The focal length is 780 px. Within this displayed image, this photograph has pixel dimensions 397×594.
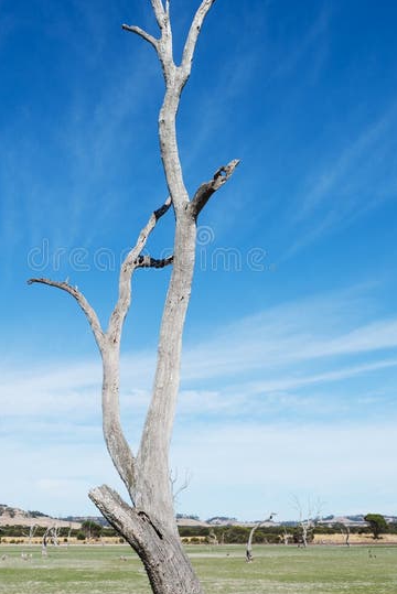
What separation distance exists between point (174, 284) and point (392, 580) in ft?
84.0

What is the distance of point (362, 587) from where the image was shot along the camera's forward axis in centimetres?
2849

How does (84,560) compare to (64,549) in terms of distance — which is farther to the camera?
(64,549)

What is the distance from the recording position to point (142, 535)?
9.54 m

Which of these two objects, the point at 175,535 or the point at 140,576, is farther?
the point at 140,576

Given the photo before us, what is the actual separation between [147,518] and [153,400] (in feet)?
4.87

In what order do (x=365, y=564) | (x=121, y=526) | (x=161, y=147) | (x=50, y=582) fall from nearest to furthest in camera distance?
(x=121, y=526), (x=161, y=147), (x=50, y=582), (x=365, y=564)

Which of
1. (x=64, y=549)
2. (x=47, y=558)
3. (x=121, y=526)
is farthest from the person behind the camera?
(x=64, y=549)

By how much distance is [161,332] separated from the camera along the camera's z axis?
10.6 meters

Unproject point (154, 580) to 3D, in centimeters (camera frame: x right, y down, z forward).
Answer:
(-54, 340, 960)

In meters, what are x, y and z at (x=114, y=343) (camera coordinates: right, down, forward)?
(-1.18, 0.64, 10.81)

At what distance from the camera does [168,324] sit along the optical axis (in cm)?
1058

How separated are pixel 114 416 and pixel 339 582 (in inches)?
945

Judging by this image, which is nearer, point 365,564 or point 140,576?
point 140,576

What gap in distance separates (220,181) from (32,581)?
26.8 m

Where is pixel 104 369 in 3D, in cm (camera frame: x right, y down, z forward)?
(-129, 99, 1064)

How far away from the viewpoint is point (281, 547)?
81.5 metres

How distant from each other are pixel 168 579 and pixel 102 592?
62.1ft

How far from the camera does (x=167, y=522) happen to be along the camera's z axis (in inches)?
386

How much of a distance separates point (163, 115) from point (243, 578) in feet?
88.2

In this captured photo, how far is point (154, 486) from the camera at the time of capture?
9840mm

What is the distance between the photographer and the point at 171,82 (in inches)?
445

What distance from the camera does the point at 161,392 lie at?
10292mm
